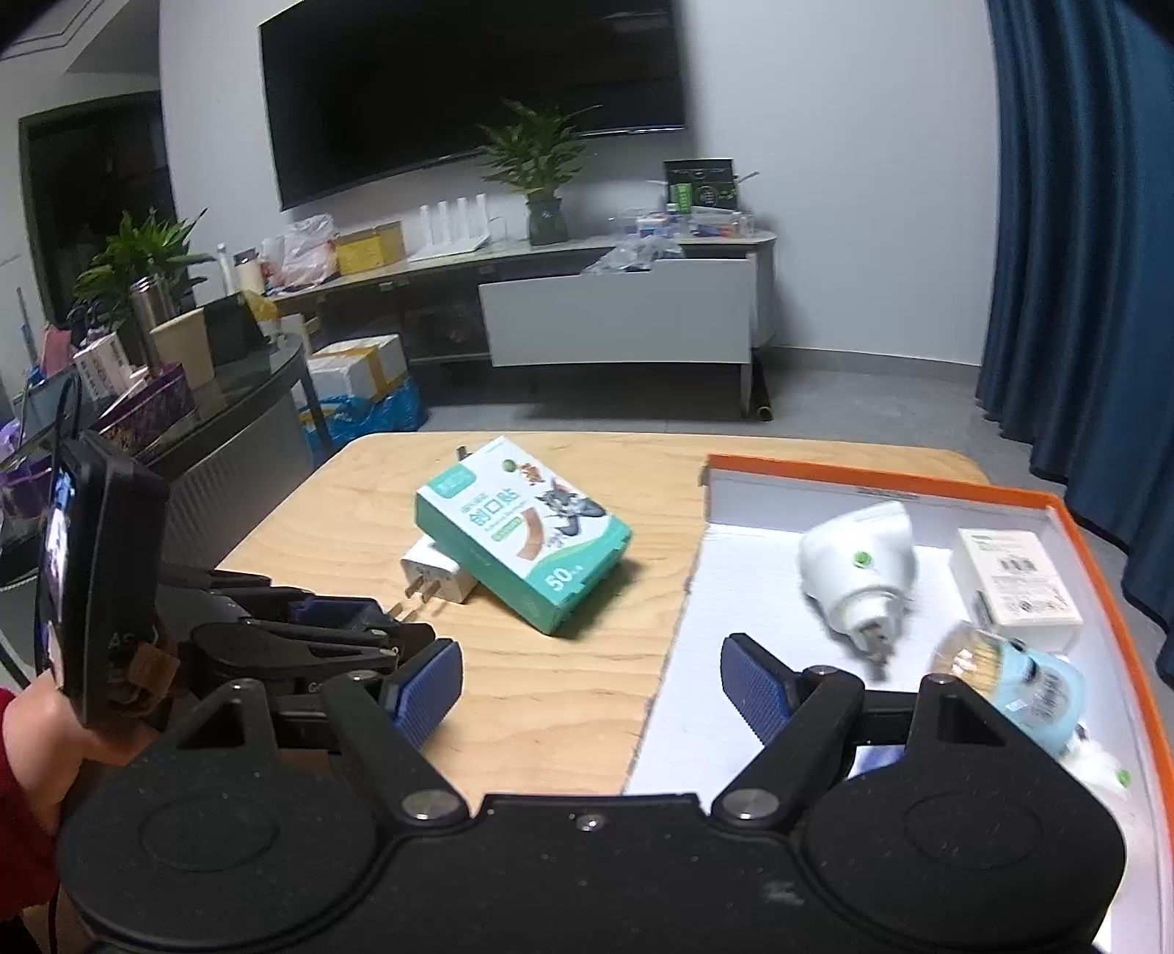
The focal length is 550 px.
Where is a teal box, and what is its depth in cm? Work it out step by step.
Location: (536, 541)
Edges: (449, 469), (594, 586)
Apparent span = sqrt((594 - 449)^2 + (586 - 469)^2) = 186 px
Physical span ≈ 9.9 cm
Depth = focal length * physical span / apparent span = 550 * 9.9 / 186 = 29.3 cm
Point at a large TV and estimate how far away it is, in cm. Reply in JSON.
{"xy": [373, 87], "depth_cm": 118.4}
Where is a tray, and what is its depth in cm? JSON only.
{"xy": [760, 505], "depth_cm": 30.8}
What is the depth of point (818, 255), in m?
1.348
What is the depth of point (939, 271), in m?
1.260
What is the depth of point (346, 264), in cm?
141.9
